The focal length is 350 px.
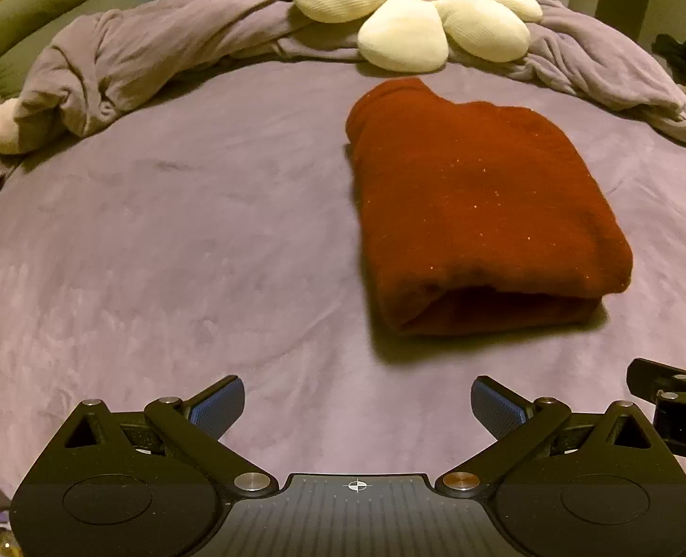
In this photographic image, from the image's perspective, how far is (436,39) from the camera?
1.663ft

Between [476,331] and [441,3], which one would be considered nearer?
[476,331]

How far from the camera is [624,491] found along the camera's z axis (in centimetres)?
4.2

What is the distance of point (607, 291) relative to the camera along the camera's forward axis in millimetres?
226

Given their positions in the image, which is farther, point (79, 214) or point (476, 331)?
point (79, 214)

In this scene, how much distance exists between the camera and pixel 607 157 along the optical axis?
1.256 ft

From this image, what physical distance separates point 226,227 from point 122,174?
25.5 centimetres

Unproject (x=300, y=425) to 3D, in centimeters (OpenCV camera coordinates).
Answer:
(-3.2, 10.7, 24.3)

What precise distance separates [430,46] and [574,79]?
0.270 meters

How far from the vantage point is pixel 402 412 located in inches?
9.49

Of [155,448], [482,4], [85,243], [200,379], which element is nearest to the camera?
[155,448]

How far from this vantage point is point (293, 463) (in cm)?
22.8

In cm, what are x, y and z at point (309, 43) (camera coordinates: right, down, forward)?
(-6.7, -45.0, 56.5)

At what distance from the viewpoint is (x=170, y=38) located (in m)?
0.490

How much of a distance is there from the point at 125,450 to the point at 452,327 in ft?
0.745

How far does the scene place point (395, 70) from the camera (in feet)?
1.730

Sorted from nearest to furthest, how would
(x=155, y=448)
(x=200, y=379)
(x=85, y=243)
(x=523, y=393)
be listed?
(x=155, y=448) < (x=523, y=393) < (x=200, y=379) < (x=85, y=243)

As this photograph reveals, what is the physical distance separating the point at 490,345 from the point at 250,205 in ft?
0.923

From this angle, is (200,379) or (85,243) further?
(85,243)

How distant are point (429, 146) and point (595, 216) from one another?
149 mm

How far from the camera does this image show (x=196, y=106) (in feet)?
1.774

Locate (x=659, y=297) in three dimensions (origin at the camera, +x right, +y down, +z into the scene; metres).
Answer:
(0.332, 0.016, 0.260)

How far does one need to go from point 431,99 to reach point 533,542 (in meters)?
0.377
